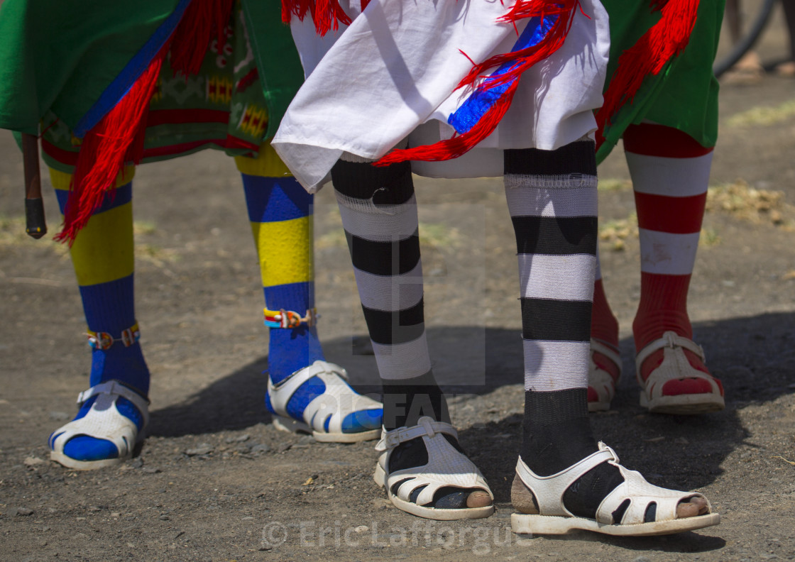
Next: overall length of the white plastic sandal at <610, 508>.
Answer:
~0.24 meters
what depth is the blue and white sandal at <325, 405> at
Answer:
~1.84 meters
How far is the white plastic sandal at <610, 508> located from the red and white striped sock at <667, 235>?
Answer:
~0.55 meters
Tell me if the red fringe tassel at <107, 152> is wider than 0.1 meters.
Answer:
no
How broad is the blue and white sandal at <325, 405>?
Answer:
~0.12 meters
